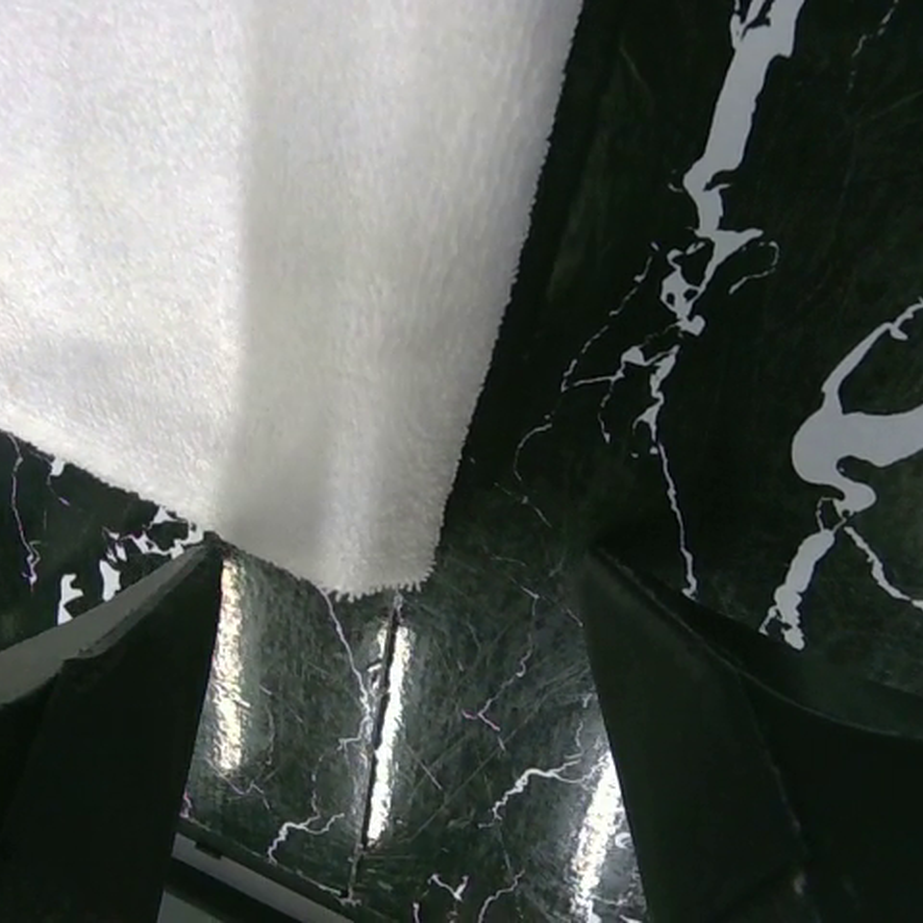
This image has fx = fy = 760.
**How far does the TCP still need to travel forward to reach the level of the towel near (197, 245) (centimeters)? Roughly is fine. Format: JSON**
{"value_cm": 5}

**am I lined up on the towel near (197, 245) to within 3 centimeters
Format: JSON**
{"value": false}

